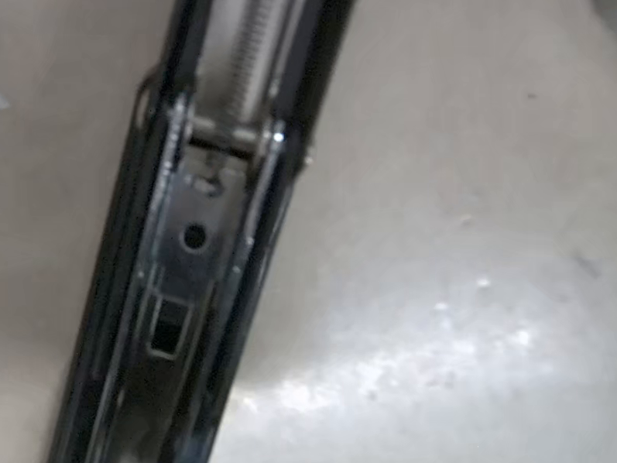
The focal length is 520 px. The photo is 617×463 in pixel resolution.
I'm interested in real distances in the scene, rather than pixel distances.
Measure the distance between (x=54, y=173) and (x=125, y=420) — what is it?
4.9cm

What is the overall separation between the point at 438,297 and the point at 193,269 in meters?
0.050

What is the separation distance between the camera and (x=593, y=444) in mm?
131

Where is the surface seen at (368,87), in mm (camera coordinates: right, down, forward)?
(9, -25, 103)

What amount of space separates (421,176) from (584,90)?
28mm

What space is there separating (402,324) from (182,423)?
0.048 m

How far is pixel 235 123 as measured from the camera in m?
0.088

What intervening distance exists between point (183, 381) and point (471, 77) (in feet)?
0.239

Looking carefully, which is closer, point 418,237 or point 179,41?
point 179,41

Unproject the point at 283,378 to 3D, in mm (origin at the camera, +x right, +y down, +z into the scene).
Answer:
(-6, 29, 117)

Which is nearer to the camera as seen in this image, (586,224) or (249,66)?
(249,66)

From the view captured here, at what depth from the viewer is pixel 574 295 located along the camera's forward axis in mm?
121

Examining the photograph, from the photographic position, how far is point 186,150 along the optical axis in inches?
3.41

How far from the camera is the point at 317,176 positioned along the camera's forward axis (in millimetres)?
106

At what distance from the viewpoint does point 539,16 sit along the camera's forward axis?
0.105 metres

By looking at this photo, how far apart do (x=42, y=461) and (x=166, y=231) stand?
7.0 cm

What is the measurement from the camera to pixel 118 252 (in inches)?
3.50

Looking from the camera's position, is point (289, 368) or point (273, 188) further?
point (289, 368)

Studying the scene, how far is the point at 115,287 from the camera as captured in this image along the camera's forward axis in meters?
0.090

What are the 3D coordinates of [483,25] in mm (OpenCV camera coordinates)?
(28, -33, 103)

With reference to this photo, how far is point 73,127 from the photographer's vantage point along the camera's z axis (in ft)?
0.311
